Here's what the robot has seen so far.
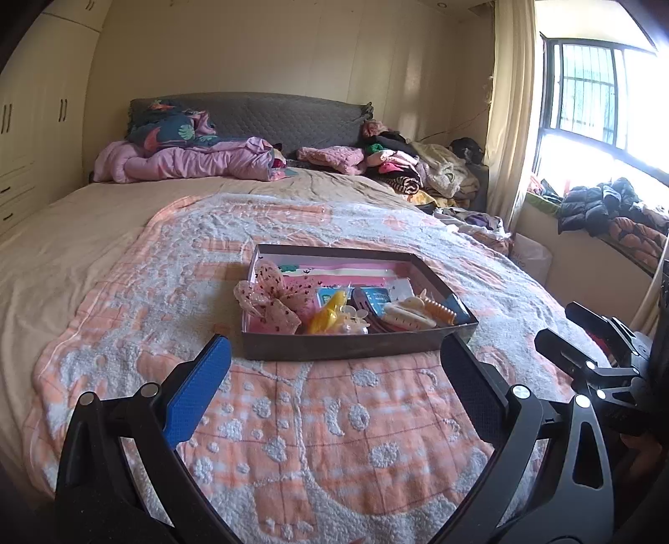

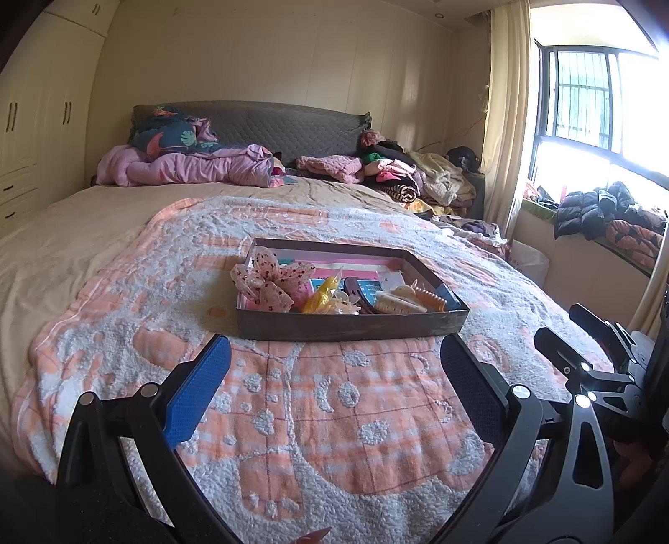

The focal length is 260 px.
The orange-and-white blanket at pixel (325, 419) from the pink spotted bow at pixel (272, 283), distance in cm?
Around 16.3 centimeters.
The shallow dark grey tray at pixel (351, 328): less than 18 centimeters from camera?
No.
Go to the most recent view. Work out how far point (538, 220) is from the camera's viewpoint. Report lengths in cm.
Around 140.1 centimeters.
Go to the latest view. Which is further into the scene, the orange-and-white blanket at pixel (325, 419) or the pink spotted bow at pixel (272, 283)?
The pink spotted bow.
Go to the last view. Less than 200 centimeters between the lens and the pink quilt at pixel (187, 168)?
Yes.
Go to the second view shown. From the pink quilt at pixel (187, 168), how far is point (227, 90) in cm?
Around 120.4 centimeters.
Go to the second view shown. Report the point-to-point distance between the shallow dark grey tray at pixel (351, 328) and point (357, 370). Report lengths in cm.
Around 5.1 centimeters.
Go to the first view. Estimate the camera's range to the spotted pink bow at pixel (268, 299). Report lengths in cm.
Around 28.4 centimeters.
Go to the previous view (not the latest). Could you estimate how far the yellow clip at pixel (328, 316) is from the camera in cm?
Around 28.0 centimeters.
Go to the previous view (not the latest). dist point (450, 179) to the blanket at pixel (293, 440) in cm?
Around 190.3 centimeters.
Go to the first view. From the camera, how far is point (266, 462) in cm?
Around 16.0 centimeters.
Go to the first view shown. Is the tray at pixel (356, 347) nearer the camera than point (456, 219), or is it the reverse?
The tray at pixel (356, 347).
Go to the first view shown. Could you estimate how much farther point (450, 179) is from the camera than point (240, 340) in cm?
Around 140.0 centimeters.
